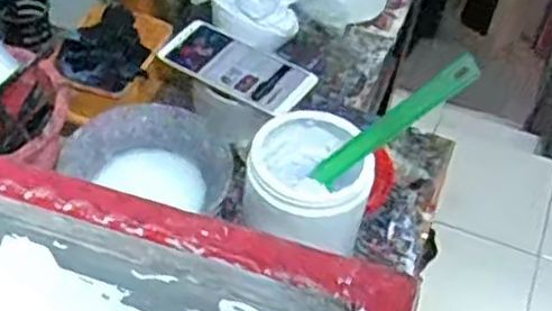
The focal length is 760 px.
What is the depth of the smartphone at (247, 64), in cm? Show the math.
Edges: (172, 37), (301, 101)
True span across the line of sight: about 14.9 cm
Apparent span = sqrt((301 - 172)^2 + (101 - 37)^2) = 144 px
Distance = focal length * true span / apparent span = 760 * 14.9 / 144 = 78.6 cm
